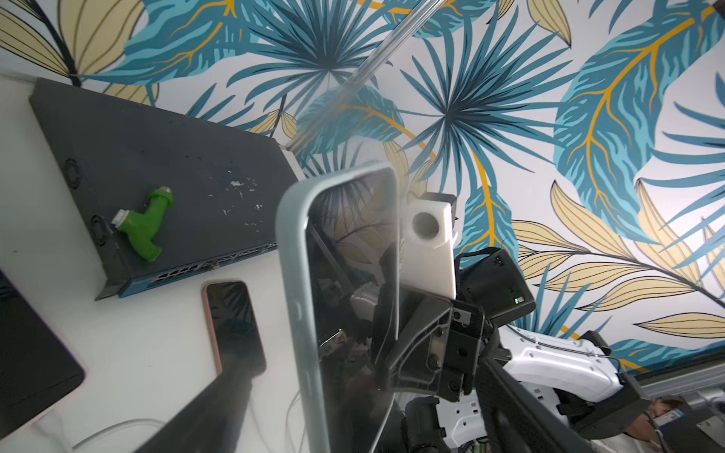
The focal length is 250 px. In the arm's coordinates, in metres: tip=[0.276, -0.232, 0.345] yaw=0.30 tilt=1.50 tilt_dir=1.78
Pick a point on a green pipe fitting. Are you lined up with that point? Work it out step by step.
Green pipe fitting: at (145, 227)
Where the gripper would land if lowered straight down: below the picture
Error right in the picture ≈ -0.113 m
Error up in the picture ≈ 0.212 m
Picture right, in the arm's axes = (cos(yaw), sin(yaw)) = (cos(0.30), sin(0.30)) = (0.955, 0.296)
Picture up, in the arm's axes = (-sin(yaw), cos(yaw)) = (-0.296, 0.955)
Move = error right * picture right + error up * picture up = -0.113 * (0.955, 0.296) + 0.212 * (-0.296, 0.955) = (-0.171, 0.169) m
New position = tip + move = (0.276, -0.232) + (-0.171, 0.169) = (0.105, -0.063) m
Length of the move = sqrt((-0.171)^2 + 0.169^2) = 0.240 m
Lined up (within 0.02 m)? 0.240 >= 0.02, so no
